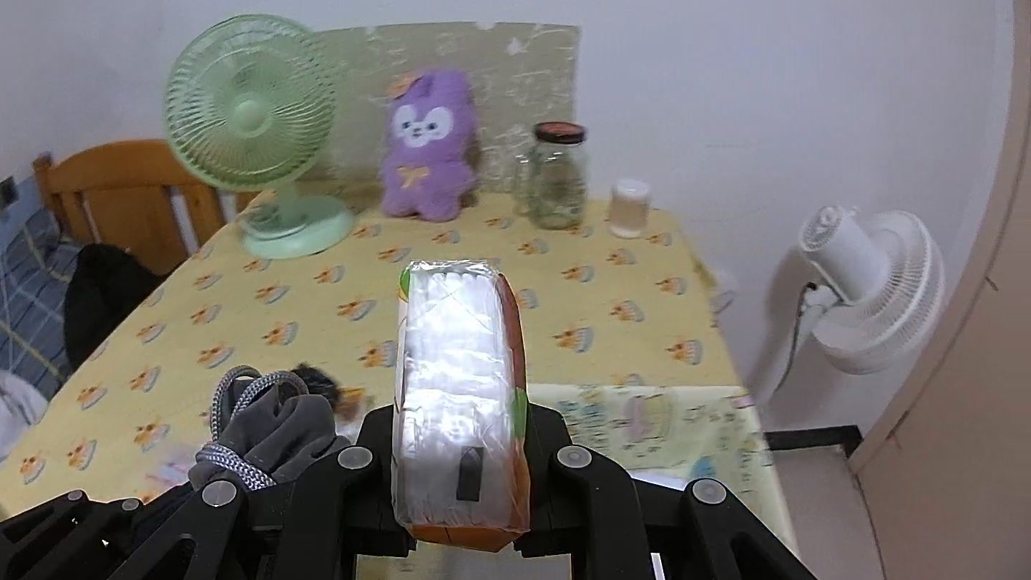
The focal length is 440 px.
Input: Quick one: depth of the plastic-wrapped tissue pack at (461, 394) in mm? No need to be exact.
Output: around 76 millimetres
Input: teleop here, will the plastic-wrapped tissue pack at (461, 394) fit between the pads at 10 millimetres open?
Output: no
